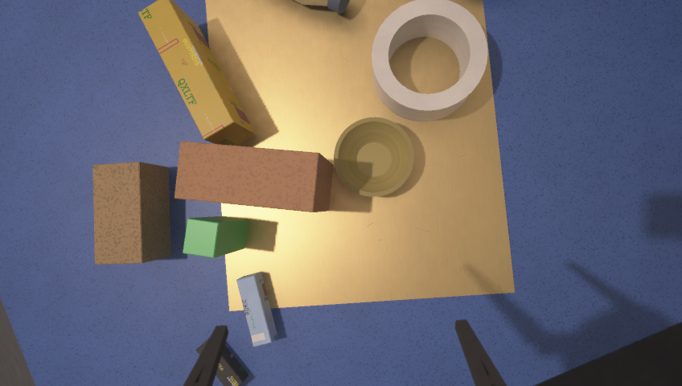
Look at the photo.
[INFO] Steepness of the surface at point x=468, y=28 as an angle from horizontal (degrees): 1 deg
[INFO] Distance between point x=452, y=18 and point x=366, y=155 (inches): 6 in
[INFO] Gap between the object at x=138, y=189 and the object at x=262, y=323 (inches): 3 in
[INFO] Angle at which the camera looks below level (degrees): 84 deg
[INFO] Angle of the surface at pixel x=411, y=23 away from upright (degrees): 1 deg
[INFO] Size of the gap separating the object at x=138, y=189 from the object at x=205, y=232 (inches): 2 in
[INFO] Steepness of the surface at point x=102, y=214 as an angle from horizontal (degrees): 0 deg
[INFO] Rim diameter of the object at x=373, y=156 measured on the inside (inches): 3 in
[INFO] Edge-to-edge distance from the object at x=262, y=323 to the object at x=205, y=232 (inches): 1 in
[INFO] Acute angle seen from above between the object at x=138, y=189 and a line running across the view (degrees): 87 deg
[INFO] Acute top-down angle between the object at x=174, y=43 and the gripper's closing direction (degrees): 63 deg
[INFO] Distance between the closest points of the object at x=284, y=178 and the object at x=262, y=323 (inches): 3 in
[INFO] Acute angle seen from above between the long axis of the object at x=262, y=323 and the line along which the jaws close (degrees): 76 deg
